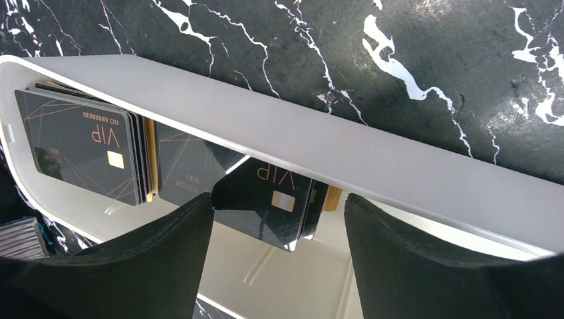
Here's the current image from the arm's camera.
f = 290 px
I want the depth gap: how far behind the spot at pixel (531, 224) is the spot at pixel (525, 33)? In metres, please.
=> 0.031 m.
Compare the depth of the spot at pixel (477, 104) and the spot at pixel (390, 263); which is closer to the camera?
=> The spot at pixel (390, 263).
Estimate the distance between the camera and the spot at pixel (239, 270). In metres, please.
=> 0.175 m.
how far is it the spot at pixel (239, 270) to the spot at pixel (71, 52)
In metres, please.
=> 0.227 m.
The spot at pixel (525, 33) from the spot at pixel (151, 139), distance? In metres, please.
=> 0.188 m.
